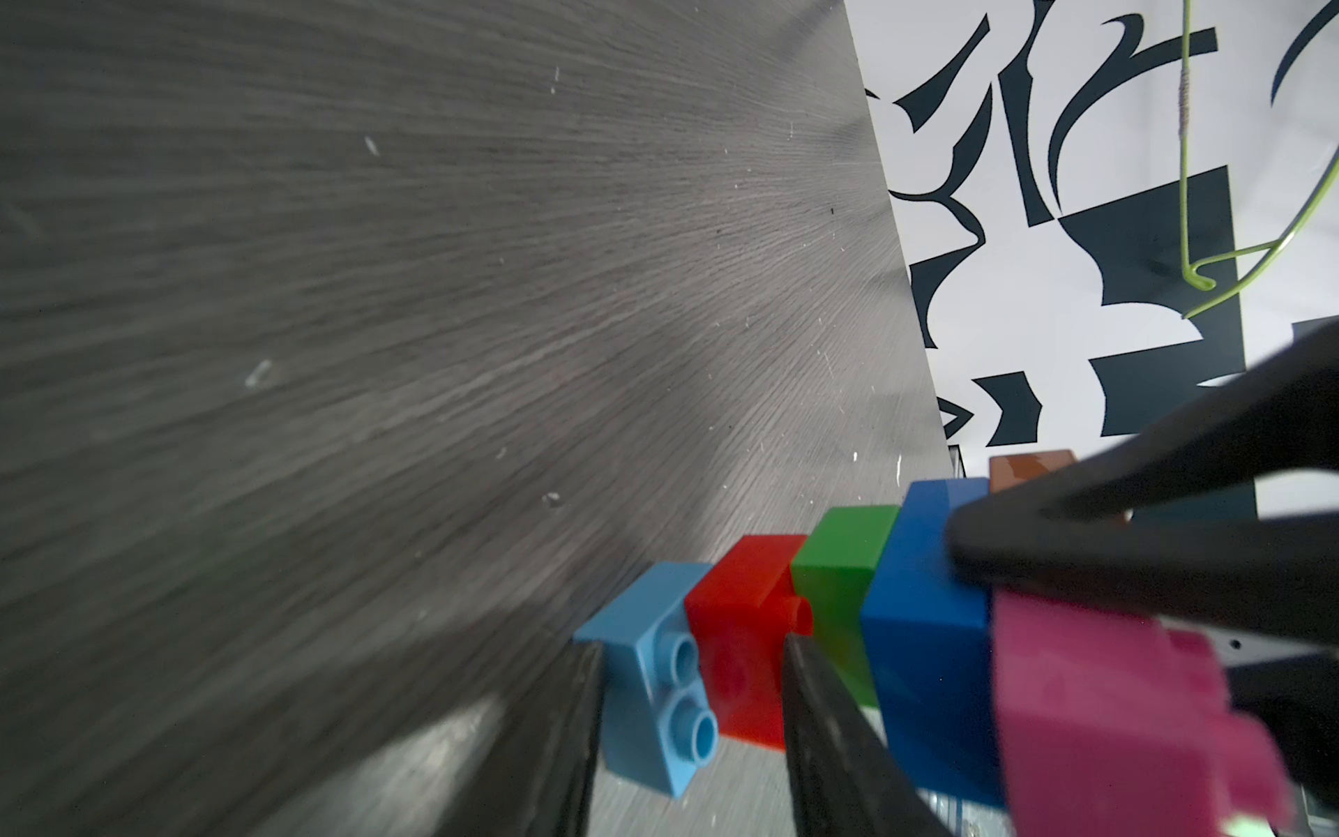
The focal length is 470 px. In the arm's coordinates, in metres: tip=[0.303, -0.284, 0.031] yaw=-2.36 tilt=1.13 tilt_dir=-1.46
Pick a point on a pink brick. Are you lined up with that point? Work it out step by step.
Pink brick: pixel (1127, 751)
Where the gripper would land if lowered straight down: (676, 671)
Gap right in the image ≈ -0.010 m (measured in the arm's xy plane; from this camera angle, the point appears right of the landing spot)
Gap up in the image ≈ 0.001 m
Image right, in the arm's axes = (cos(yaw), sin(yaw)) = (cos(-2.36), sin(-2.36)) = (-0.710, -0.704)
Image up, in the arm's axes = (-sin(yaw), cos(yaw)) = (0.704, -0.710)
Move = gap right × image right + gap up × image up = -0.010 × (-0.710, -0.704) + 0.001 × (0.704, -0.710) = (0.008, 0.006) m
Target = tip + move = (0.303, -0.284) + (0.008, 0.006) = (0.311, -0.278) m
Distance to move = √(0.008² + 0.006²) = 0.010 m
Lined up (within 0.02 m)? 0.010 < 0.02, so yes
